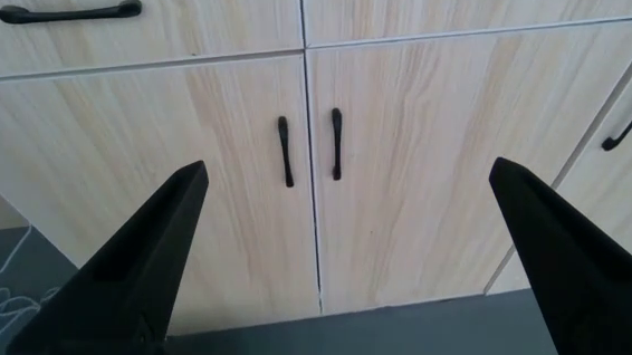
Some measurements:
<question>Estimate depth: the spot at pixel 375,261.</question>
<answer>85.5 centimeters</answer>
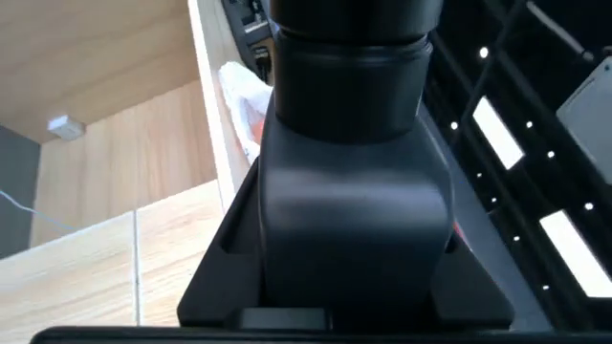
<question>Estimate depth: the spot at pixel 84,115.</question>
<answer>122.0 centimeters</answer>
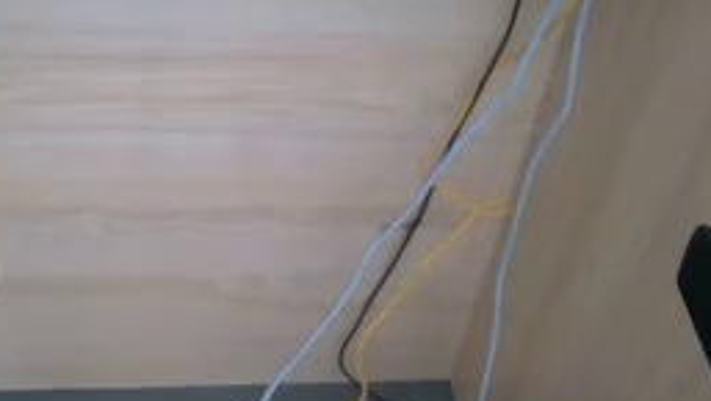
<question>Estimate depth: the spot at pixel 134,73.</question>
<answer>93.1 centimeters</answer>
